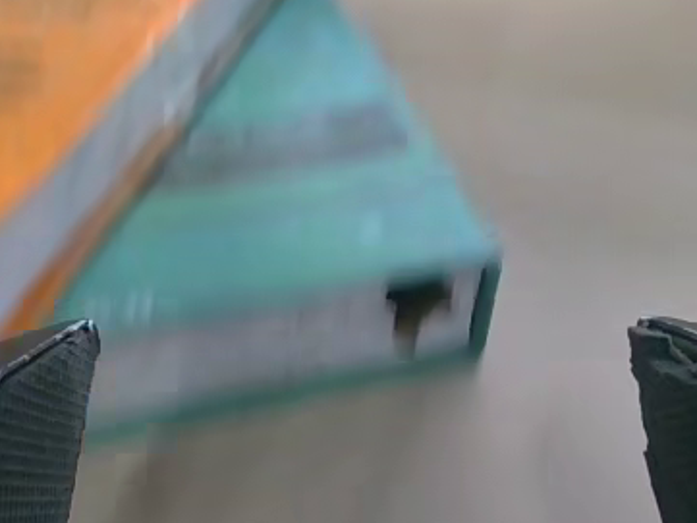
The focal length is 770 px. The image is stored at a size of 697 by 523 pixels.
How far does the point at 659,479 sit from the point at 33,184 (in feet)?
0.336

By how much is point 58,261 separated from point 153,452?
1.58 inches

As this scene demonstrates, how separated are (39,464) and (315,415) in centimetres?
7.6

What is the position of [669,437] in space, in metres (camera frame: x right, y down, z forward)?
(0.037, 0.021, 0.091)

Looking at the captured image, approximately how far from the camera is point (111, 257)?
148 millimetres

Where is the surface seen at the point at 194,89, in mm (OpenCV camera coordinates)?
(-37, -41, 180)

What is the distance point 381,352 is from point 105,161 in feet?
0.222

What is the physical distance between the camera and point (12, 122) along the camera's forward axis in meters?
0.134

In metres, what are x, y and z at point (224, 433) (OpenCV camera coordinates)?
(-0.024, 0.033, 0.145)

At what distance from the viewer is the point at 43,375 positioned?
0.266 ft

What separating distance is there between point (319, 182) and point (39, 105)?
0.060 metres

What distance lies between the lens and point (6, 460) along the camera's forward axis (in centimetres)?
6.9

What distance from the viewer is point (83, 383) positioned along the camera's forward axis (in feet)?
0.307

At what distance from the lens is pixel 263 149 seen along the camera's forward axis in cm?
17.7

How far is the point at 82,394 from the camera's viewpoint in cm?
9.3

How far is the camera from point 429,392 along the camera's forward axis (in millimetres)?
152

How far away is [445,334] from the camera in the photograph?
6.30 inches

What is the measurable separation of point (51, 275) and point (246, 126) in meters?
0.069
